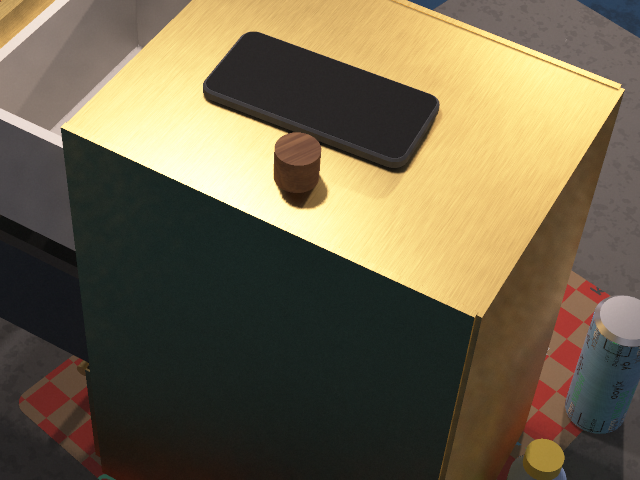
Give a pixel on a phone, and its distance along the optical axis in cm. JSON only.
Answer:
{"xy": [322, 98], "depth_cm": 86.5}

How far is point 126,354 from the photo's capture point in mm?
992

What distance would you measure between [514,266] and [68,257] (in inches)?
17.77

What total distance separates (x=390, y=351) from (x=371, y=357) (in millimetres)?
18

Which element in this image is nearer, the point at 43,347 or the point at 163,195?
the point at 163,195

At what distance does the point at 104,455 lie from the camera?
1121 mm

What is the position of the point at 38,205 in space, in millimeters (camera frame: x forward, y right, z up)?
(938, -192, 24)

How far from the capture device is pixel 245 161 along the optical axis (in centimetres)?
83.6

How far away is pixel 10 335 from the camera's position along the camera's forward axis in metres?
1.233

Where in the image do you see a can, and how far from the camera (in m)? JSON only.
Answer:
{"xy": [607, 367], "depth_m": 1.123}

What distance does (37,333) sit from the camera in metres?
1.061

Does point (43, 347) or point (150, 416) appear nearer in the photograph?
point (150, 416)

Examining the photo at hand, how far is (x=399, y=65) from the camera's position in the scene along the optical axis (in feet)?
2.960

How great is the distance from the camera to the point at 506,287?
798 mm

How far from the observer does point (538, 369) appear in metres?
1.109

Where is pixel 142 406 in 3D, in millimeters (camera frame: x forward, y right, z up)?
(1032, -133, -125)

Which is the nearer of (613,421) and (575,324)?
(613,421)

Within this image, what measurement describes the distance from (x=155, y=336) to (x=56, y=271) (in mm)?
92

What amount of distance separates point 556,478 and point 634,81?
59.3 cm
